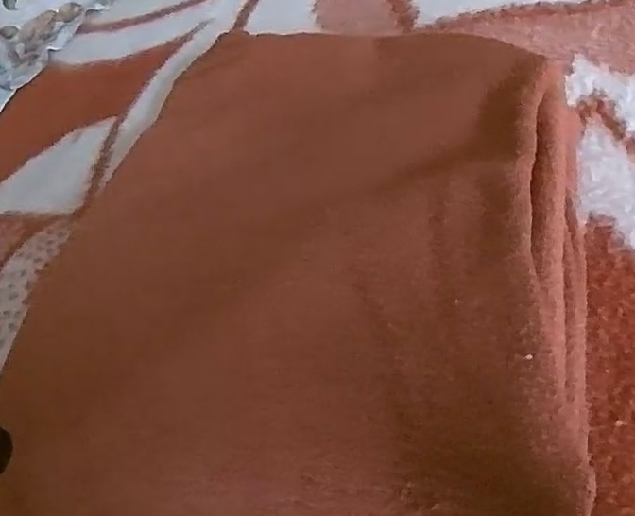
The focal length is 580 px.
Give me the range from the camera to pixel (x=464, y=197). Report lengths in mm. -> approx. 193 mm
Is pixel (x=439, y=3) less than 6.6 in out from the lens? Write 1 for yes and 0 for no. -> 0
